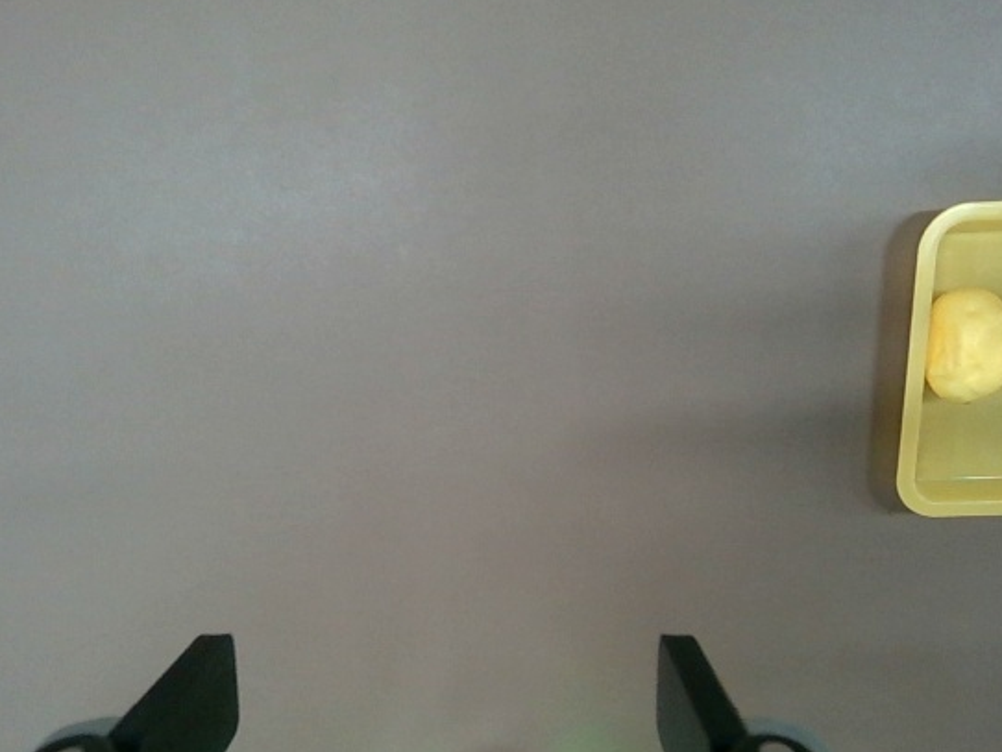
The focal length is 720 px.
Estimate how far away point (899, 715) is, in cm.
67.7
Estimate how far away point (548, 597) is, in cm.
67.1
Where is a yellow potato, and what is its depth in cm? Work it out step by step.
Location: (975, 326)
Endpoints: (971, 289), (971, 400)
Size in pixels = 400 − 289 = 111 px
Actual size ≈ 8.9 cm
Depth = focal length × actual size / size in pixels = 720 × 8.9 / 111 = 57.7 cm
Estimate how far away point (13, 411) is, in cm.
65.8
